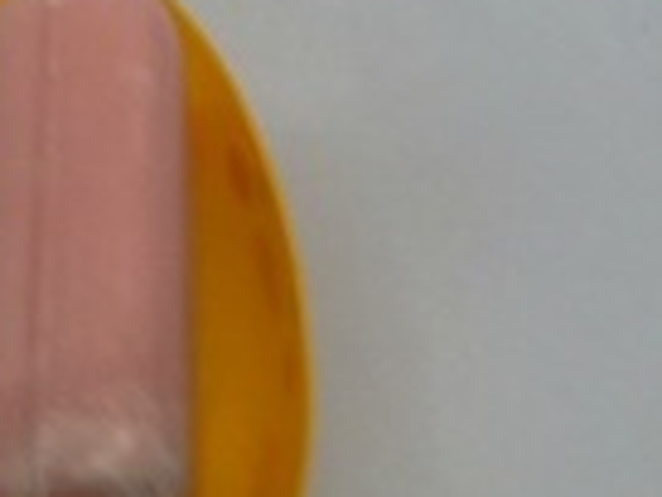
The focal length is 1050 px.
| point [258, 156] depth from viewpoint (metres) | 0.17 |
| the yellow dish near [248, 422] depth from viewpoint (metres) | 0.17 |
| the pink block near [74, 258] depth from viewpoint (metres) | 0.16 |
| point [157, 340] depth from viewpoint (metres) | 0.16 |
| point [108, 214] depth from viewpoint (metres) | 0.16 |
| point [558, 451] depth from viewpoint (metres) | 0.21 |
